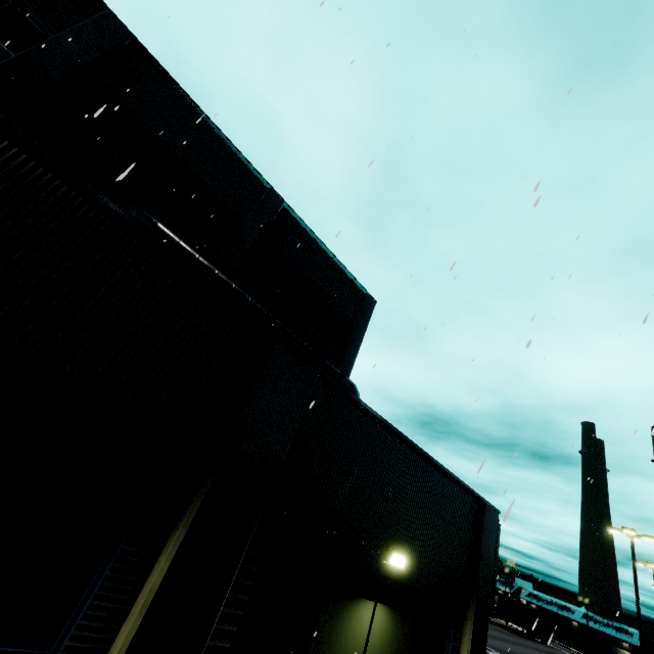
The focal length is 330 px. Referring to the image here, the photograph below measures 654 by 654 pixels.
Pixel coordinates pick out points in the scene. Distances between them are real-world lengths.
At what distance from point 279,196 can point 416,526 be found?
47.7 feet

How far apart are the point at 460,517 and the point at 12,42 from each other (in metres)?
18.9

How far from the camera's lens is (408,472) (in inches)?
284

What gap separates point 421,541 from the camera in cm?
721

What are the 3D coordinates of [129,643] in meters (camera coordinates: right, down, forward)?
(-2.01, 3.21, 3.32)

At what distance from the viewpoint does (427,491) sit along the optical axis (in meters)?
7.63

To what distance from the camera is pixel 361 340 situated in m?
18.7

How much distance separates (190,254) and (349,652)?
37.2ft

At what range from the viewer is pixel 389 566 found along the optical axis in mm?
6402

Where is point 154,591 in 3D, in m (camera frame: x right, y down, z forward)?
(-1.86, 2.86, 3.54)

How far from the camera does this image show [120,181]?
37.4 feet

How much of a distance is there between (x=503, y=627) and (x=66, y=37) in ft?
248

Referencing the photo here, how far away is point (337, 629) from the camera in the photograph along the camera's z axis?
18.1 ft

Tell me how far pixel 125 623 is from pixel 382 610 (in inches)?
191

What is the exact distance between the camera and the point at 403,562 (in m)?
6.41

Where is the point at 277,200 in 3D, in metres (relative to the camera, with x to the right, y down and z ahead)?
(-2.40, -6.12, 15.85)

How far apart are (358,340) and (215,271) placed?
915cm

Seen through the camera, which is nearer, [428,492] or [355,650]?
[355,650]

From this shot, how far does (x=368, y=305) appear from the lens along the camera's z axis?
19.6 meters
